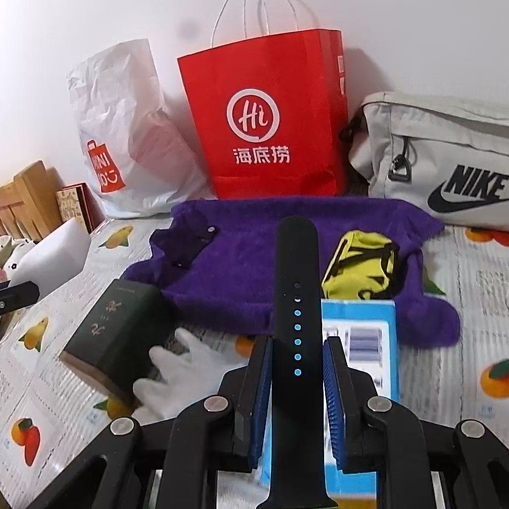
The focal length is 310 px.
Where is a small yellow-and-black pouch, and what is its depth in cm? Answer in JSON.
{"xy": [362, 263], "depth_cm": 33.3}
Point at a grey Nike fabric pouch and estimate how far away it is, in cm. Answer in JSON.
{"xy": [465, 168], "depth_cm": 35.0}
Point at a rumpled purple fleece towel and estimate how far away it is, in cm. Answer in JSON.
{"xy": [252, 266], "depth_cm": 39.2}
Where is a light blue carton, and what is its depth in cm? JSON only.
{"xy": [362, 332], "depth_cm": 23.2}
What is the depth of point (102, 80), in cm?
34.5
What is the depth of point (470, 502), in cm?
4.2
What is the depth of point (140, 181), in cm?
46.1
